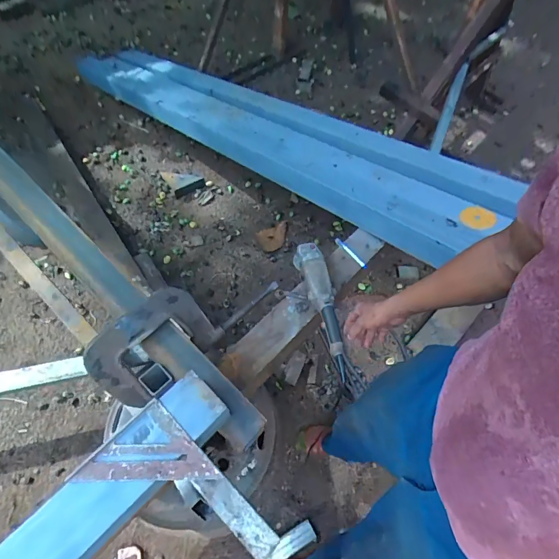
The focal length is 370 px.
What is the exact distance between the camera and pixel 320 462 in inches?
50.20

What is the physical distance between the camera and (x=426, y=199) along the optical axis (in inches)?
43.69

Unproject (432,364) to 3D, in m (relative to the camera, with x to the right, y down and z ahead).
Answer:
(0.236, 0.131, 0.573)

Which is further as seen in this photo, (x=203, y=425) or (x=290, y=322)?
(x=290, y=322)

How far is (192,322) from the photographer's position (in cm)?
84.7

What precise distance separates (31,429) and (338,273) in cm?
115.7

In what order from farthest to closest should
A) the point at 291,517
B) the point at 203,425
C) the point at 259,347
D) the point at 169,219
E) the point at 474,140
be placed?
the point at 474,140, the point at 169,219, the point at 291,517, the point at 259,347, the point at 203,425

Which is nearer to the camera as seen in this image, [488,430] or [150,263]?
[488,430]

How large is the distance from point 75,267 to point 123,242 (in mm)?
700

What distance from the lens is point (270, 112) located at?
60.91 inches

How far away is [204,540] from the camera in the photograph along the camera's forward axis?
1.138 metres

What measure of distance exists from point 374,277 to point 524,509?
141.1 cm

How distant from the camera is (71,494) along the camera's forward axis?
1.927ft

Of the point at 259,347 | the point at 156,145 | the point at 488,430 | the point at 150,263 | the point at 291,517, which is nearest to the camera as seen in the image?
the point at 488,430

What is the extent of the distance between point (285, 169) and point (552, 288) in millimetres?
1098

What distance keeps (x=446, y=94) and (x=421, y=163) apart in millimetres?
594

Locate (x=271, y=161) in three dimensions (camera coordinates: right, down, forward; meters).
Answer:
(-0.029, -0.415, 1.301)

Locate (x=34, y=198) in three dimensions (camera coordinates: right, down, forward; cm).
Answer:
(-66.2, -21.8, 100.2)

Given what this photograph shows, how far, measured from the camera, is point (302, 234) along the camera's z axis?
1721mm

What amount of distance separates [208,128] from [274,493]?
140.1 cm

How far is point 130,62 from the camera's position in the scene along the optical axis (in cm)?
232.8

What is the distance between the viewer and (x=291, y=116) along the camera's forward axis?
59.40 inches

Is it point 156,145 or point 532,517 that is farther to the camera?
point 156,145
